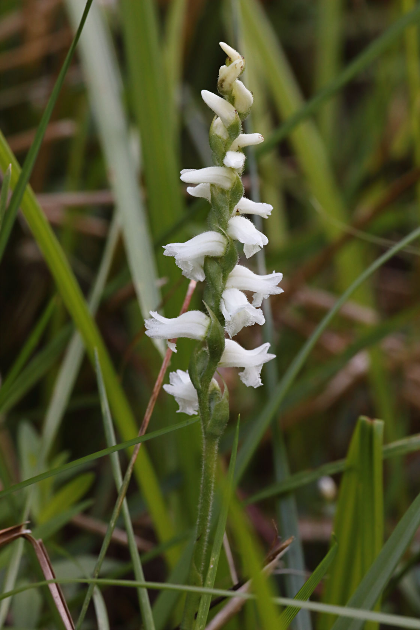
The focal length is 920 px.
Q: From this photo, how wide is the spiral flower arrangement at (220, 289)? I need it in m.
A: 0.023 metres
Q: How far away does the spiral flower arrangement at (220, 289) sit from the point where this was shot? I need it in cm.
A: 16.4 centimetres
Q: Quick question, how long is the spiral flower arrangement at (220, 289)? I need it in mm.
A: 102 millimetres
